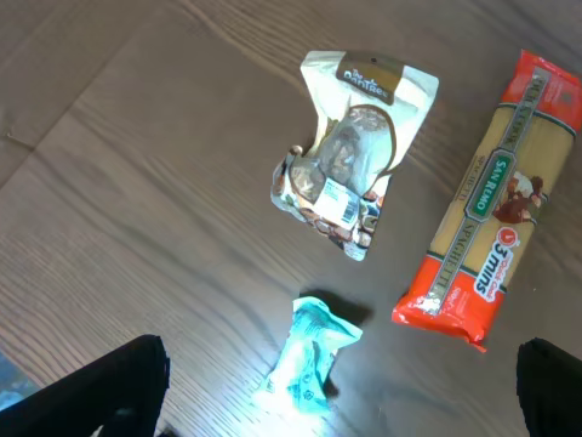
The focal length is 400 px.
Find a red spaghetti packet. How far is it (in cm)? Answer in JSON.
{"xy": [450, 304], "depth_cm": 38.5}
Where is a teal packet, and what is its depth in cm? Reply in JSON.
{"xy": [291, 392], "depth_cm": 37.5}
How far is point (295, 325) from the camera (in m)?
0.384
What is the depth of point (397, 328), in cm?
41.6
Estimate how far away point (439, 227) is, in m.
0.416
